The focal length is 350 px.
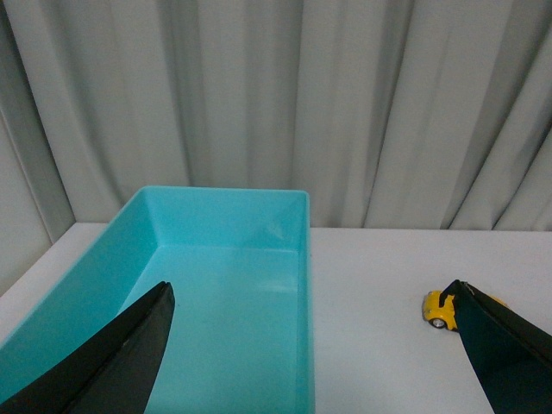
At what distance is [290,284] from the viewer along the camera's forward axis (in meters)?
0.465

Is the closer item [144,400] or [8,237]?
[144,400]

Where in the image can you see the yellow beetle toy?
(435, 310)

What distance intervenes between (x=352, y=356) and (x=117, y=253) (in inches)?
11.80

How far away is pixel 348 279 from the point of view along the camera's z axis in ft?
1.577

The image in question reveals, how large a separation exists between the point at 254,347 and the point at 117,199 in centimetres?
35.3

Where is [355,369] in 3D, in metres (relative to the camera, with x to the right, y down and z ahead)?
(0.085, 0.168, 0.365)

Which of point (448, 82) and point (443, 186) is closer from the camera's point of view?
point (448, 82)

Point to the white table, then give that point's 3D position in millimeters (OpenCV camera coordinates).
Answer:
[379,259], at (157, 71, 520)

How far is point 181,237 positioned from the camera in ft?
1.724

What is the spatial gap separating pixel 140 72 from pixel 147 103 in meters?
0.041

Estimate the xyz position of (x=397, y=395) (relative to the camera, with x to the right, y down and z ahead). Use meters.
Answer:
(0.121, 0.184, 0.342)

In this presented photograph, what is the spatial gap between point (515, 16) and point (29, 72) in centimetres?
61.2

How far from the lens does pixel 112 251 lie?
0.405m

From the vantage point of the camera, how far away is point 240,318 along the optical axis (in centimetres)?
41.4

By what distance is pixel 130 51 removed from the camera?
42.1 centimetres

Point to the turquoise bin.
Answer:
(303,259)

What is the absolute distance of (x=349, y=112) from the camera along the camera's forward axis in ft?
1.557

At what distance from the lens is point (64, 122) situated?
0.483 metres

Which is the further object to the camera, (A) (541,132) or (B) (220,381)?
(A) (541,132)

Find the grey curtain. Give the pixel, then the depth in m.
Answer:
[259, 94], 0.464 m
